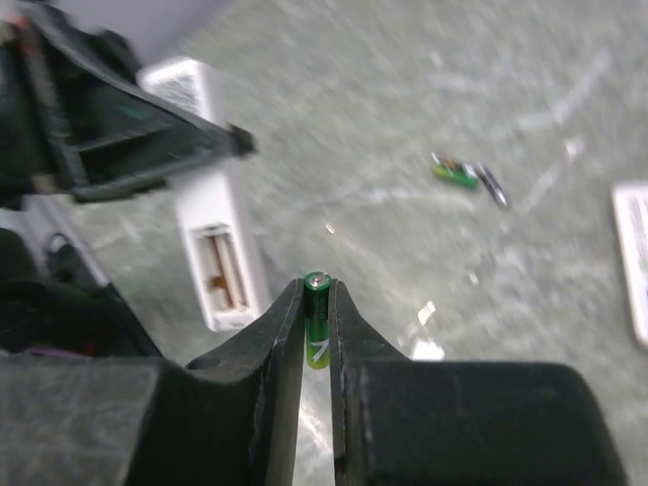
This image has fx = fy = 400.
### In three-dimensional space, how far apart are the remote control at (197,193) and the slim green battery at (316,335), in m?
I get 0.110 m.

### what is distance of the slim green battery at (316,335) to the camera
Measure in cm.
About 15.7 cm.

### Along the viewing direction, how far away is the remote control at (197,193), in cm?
21.8 cm, roughly.

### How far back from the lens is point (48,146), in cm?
The camera is 20.5 cm from point (48,146).

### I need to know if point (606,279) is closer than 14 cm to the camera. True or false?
false

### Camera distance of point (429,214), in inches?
Estimated at 15.1 in.

